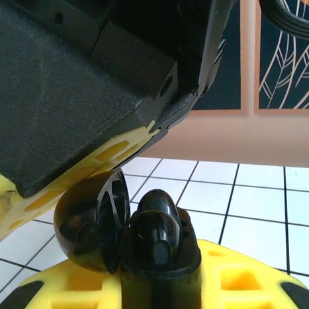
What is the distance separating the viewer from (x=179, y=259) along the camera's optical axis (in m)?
0.063

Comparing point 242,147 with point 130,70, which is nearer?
point 130,70

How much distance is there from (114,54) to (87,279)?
2.28 inches

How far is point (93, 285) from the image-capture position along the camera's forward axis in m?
0.068

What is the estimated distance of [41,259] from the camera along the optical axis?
0.446m

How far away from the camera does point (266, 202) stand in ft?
1.604

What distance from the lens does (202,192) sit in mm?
548

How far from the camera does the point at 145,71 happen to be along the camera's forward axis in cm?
6.1

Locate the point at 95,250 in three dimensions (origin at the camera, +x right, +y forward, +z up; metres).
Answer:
(-0.014, 0.062, -0.023)

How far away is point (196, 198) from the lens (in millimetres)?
535

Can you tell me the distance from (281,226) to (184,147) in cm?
37.5

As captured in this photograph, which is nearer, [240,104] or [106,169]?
[106,169]

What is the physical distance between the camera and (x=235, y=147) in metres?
0.693

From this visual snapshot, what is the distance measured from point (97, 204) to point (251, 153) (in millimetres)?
675

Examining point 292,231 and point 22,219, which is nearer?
point 22,219

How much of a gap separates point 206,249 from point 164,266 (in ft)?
0.078

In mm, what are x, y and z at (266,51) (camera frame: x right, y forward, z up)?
(245, 569, 226)
